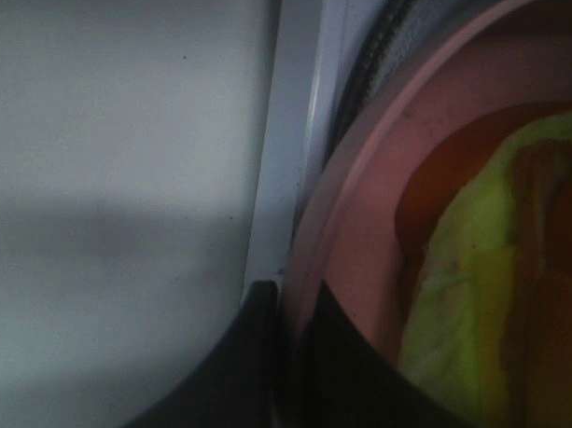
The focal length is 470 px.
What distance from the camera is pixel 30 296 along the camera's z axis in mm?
150

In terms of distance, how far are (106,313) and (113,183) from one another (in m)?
0.045

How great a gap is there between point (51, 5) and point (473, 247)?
0.144 meters

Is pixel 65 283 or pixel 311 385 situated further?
pixel 65 283

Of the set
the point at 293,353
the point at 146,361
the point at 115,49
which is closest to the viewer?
the point at 293,353

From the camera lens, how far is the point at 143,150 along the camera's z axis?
161 mm

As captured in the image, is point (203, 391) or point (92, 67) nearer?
point (203, 391)

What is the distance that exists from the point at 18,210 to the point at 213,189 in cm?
6.3

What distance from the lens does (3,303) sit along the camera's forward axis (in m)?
0.147

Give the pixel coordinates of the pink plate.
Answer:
[359, 230]

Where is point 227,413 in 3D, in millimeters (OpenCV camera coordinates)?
(-8, 27, 65)

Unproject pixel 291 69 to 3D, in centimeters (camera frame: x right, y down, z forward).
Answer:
(0.2, -4.5, 14.4)

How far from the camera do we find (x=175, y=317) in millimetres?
175

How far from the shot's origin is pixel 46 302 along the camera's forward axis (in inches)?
6.02

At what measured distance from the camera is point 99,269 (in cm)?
15.9

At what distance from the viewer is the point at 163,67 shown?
0.160 m

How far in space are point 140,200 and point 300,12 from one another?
82 mm

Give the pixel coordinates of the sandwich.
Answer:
[491,287]

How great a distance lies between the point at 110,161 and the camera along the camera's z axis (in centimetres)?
15.6
